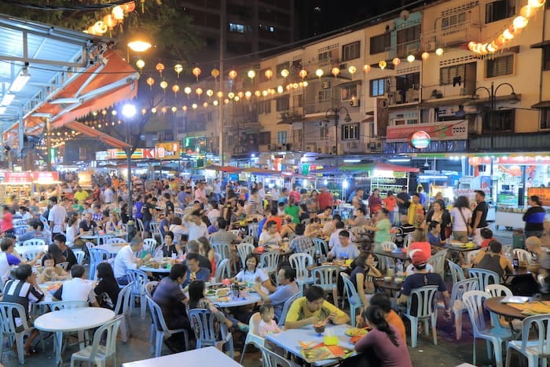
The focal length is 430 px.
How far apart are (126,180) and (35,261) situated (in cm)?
2944

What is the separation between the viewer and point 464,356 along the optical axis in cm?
616

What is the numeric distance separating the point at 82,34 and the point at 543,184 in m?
18.1

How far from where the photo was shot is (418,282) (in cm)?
643

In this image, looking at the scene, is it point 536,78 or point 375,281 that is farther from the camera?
point 536,78

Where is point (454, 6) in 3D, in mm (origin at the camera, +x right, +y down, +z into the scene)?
(9438, -9293, 22719)

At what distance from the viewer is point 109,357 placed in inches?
207

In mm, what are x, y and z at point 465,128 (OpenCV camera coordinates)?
(8852, -2555, 20078)

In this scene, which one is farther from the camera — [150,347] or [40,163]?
[40,163]

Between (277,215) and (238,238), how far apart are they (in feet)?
4.80

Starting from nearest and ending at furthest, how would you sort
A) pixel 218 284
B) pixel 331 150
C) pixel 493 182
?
1. pixel 218 284
2. pixel 493 182
3. pixel 331 150

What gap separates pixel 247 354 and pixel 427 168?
64.9 ft

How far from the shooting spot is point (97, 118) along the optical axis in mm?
36906

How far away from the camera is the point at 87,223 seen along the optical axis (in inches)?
461

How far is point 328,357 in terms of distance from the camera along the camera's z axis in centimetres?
435

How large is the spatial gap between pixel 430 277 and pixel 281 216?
6.34 m

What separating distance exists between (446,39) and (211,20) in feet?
100

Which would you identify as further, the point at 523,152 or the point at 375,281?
the point at 523,152

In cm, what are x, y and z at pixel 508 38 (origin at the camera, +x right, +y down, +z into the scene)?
(558, -345, 1031)

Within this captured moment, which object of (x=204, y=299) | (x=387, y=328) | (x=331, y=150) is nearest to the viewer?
(x=387, y=328)

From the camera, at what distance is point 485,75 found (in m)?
22.0

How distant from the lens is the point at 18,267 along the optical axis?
20.1ft

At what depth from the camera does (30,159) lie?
17438 millimetres
